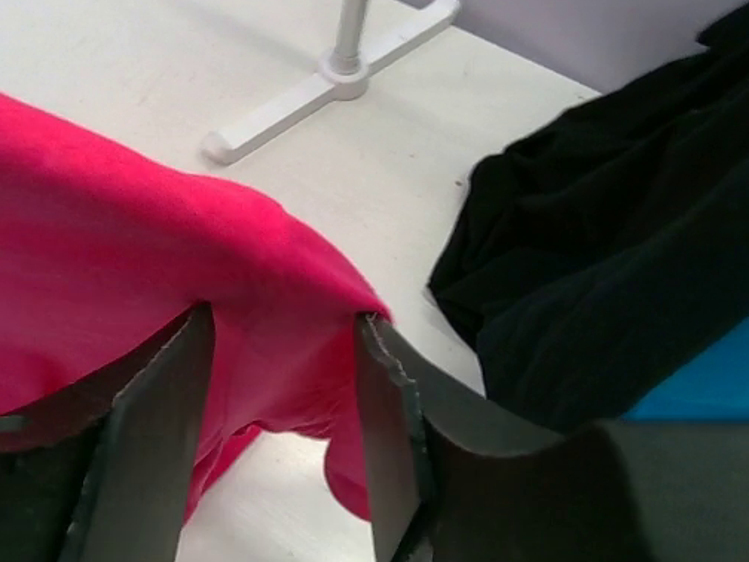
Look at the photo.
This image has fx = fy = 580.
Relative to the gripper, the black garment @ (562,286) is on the right.
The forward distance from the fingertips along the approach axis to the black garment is 11.4 cm.
